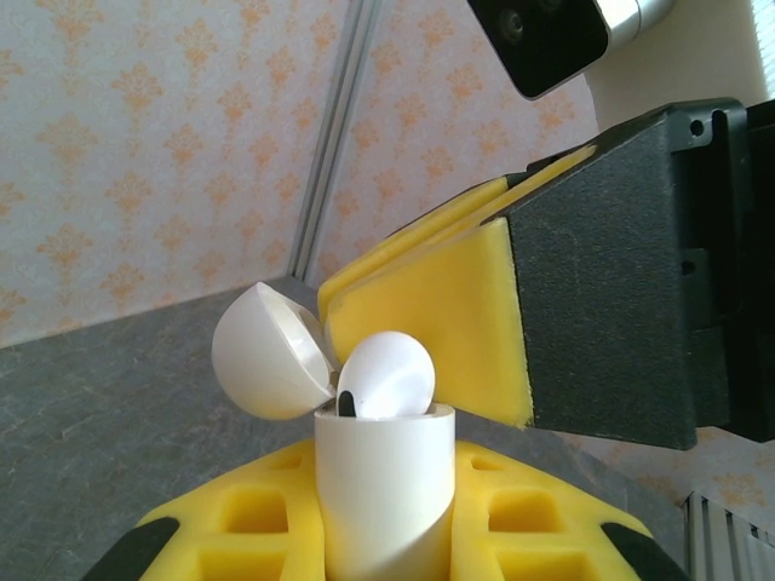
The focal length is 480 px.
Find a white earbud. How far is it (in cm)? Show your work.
Pixel: (389, 374)
Edge pixels: (340, 375), (434, 375)
Apparent span = 434 - 340 = 94 px
Actual span ~ 1.4 cm
Distance = focal length * actual span / apparent span = 480 * 1.4 / 94 = 7.1 cm
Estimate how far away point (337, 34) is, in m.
0.75
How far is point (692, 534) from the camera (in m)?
0.57
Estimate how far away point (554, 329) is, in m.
0.08
